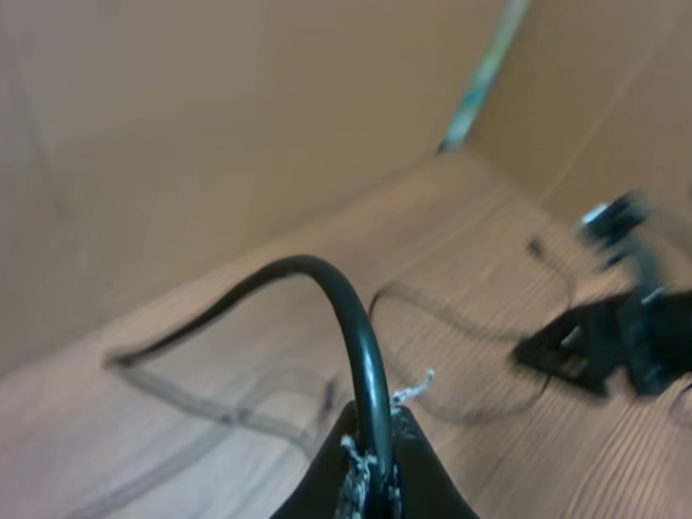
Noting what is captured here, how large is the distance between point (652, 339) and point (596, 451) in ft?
1.296

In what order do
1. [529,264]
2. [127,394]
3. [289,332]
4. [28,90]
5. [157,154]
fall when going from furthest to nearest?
[529,264], [289,332], [127,394], [157,154], [28,90]

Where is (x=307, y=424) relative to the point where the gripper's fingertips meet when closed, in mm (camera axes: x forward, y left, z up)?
(467, 52, -162)

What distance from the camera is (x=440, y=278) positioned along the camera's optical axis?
0.745 meters

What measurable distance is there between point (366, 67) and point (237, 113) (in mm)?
198

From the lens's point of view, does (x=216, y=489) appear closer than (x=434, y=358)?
Yes

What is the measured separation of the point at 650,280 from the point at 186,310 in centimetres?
52.9

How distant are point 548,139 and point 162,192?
26.46 inches

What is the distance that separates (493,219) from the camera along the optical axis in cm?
86.0

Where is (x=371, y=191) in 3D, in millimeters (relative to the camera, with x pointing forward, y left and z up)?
(844, -47, 123)

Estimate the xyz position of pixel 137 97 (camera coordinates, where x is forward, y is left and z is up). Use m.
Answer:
(0.431, 0.184, 0.144)

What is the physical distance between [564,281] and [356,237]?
373 millimetres

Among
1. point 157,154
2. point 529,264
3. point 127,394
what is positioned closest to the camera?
point 157,154

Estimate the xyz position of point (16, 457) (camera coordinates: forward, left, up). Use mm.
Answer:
(492, 328, -198)

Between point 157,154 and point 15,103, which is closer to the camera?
point 15,103

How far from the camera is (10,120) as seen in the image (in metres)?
0.376

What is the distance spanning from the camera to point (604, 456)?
0.600m

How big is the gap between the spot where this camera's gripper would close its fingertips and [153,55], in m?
0.419

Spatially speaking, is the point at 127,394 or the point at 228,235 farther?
the point at 228,235

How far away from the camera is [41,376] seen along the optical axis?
545 mm

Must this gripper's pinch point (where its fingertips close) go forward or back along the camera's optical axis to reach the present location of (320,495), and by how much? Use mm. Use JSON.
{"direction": "back", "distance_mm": 35}

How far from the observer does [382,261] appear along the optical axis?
74.4cm

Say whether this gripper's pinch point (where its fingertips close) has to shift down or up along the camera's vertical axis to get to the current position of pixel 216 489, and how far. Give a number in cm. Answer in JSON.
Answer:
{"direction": "down", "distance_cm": 20.9}

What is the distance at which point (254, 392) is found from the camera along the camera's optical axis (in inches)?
22.64

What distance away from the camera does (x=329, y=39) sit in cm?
53.9

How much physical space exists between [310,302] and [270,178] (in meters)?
0.180

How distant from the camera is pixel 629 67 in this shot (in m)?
0.693
